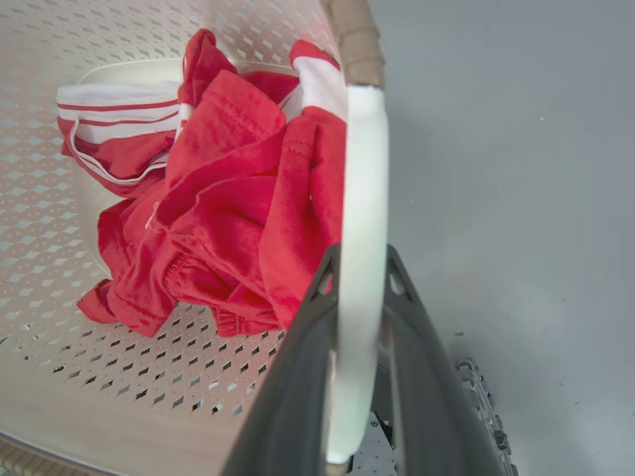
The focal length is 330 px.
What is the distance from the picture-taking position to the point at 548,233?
1.292 ft

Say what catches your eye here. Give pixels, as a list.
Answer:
- white handle (365,164)

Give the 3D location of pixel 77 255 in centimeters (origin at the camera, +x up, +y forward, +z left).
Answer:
(-1.5, 29.8, 20.5)

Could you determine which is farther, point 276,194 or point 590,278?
point 590,278

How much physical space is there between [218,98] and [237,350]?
0.174 m

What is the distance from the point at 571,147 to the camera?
0.372m

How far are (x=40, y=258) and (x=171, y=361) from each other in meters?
0.142

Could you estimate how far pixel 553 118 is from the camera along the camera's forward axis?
1.226 ft

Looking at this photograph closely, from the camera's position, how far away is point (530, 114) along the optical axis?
381 mm

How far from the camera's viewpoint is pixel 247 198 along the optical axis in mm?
171

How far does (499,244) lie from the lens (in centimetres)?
41.5

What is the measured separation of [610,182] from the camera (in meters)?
0.363

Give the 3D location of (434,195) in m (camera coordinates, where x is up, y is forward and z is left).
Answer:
(0.059, 0.434, -0.160)

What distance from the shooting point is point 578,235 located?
0.381m

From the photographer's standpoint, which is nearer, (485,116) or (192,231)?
(192,231)

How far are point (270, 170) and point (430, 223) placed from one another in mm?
327

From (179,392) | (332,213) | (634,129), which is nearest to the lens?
(332,213)

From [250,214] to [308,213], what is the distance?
38 mm
